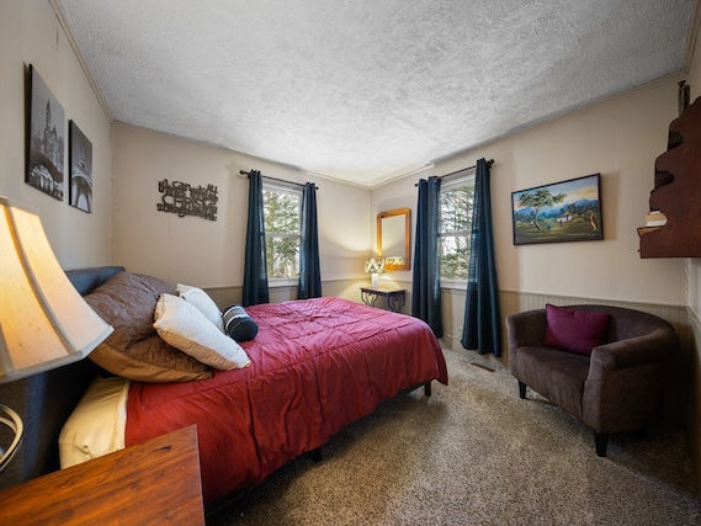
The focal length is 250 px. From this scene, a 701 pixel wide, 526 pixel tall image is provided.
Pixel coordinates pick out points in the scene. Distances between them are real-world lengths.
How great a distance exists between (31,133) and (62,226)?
23.1 inches

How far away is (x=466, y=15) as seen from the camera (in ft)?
4.49

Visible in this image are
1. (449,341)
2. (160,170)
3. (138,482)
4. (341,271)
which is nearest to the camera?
(138,482)

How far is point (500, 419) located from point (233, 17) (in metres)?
3.13

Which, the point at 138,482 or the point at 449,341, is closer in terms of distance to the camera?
the point at 138,482

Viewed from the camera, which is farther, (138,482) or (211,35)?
(211,35)

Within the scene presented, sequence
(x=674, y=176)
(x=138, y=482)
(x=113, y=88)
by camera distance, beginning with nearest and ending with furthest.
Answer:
(x=138, y=482)
(x=674, y=176)
(x=113, y=88)

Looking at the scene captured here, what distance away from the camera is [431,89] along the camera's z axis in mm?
1956

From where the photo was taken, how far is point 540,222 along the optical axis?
2398 mm

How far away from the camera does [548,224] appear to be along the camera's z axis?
2347 mm

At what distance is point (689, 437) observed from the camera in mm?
1505

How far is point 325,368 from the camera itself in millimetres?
1518

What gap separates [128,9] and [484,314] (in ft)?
11.7

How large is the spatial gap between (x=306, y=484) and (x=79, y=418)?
1072 mm

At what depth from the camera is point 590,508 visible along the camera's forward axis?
1182 millimetres

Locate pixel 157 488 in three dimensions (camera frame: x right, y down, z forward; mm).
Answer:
(-478, 566, 664)

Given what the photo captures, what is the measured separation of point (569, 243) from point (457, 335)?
159cm

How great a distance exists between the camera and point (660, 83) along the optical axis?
69.5 inches

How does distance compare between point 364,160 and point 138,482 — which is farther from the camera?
point 364,160

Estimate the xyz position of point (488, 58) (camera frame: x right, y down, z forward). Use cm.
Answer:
(93, -136, 164)

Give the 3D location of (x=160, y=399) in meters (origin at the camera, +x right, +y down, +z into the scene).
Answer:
(-0.79, 0.58, 1.12)

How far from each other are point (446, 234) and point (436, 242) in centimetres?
19

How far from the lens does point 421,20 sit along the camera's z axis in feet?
4.63
